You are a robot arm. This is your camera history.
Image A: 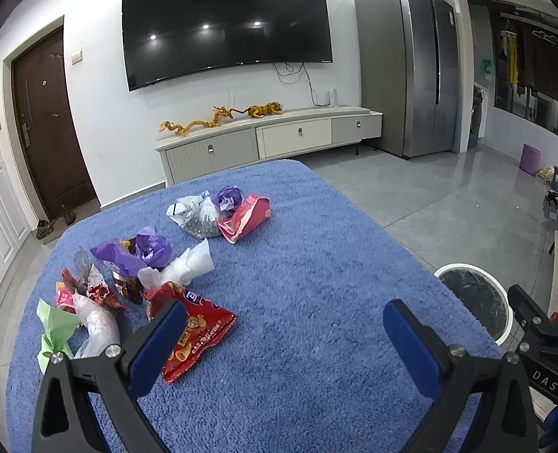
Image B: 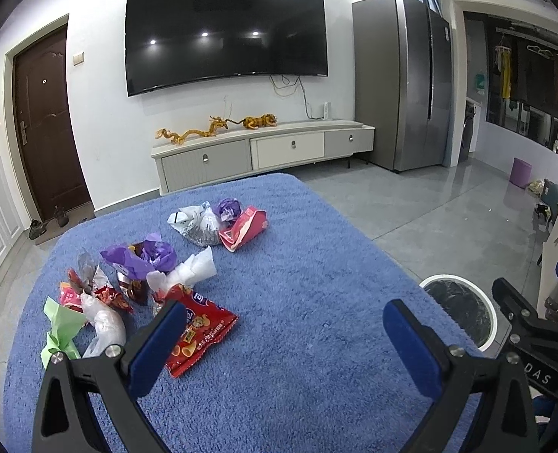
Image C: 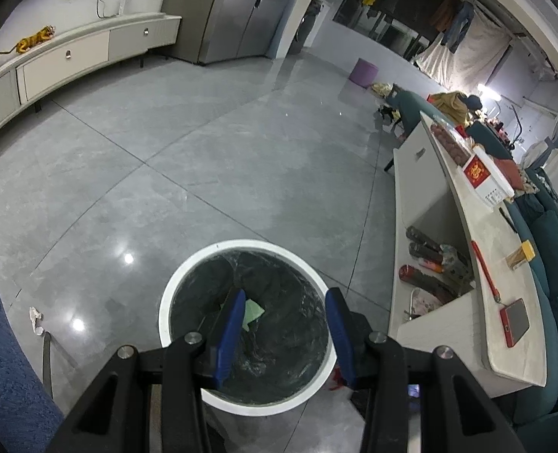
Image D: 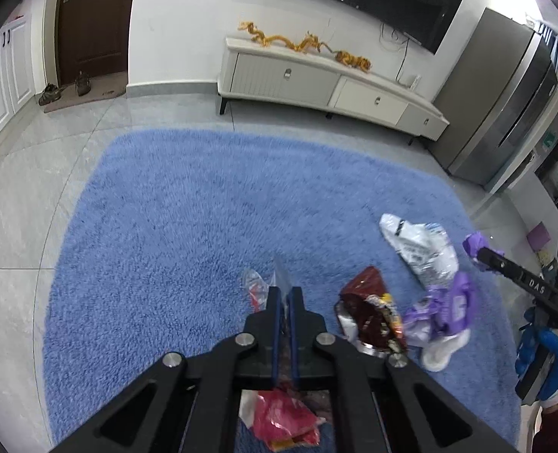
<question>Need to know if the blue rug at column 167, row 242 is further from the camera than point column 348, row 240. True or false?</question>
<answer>False</answer>
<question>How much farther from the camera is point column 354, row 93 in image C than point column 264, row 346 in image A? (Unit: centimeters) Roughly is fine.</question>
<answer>204 centimeters</answer>
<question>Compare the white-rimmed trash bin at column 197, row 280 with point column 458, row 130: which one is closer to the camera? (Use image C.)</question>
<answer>The white-rimmed trash bin at column 197, row 280</answer>
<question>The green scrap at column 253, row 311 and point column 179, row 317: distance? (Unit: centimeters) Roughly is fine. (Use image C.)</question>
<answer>20 centimeters</answer>
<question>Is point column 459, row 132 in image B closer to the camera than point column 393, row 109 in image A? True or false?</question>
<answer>False</answer>
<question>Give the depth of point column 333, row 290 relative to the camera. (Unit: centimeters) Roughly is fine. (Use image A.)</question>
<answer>22 centimeters</answer>
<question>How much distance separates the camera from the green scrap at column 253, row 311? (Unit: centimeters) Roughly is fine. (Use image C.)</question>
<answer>46 centimeters</answer>
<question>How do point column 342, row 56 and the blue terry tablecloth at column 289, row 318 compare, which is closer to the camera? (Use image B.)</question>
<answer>The blue terry tablecloth at column 289, row 318</answer>
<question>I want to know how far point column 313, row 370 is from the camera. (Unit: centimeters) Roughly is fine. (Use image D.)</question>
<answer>7 centimeters</answer>
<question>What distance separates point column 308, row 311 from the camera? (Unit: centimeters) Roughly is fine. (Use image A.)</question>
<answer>20 centimeters</answer>
